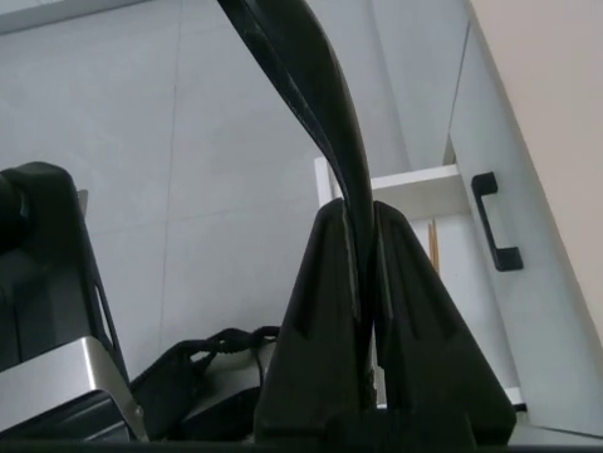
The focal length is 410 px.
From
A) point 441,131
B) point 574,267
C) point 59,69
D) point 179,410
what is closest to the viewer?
point 574,267

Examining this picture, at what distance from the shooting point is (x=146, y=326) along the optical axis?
3.829 ft

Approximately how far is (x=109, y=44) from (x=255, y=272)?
3.888 ft

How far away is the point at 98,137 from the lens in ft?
4.87

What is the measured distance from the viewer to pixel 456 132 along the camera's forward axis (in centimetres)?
51.1

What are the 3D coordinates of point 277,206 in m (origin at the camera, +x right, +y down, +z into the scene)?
(-0.068, -0.057, 1.185)

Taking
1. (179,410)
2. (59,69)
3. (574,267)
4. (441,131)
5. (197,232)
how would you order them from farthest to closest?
(59,69)
(197,232)
(179,410)
(441,131)
(574,267)

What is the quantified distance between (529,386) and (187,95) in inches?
53.87

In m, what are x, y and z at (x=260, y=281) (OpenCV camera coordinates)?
(-0.107, 0.145, 1.112)

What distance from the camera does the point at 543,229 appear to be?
0.30m

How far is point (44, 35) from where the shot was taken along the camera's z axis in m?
1.80

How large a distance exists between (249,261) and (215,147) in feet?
1.35

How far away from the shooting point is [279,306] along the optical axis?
3.509 feet

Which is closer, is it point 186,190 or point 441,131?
point 441,131

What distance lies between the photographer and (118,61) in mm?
1615

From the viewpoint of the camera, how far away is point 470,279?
2.123 ft

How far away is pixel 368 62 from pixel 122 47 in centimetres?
99.3

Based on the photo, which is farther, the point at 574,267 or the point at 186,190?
the point at 186,190

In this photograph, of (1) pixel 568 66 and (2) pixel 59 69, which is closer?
(1) pixel 568 66

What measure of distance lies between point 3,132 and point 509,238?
1.86 m

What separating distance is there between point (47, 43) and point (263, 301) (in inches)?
59.96

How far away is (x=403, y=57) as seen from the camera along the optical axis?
2.573 ft

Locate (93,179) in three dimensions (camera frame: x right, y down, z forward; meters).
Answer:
(-0.696, -0.159, 1.425)
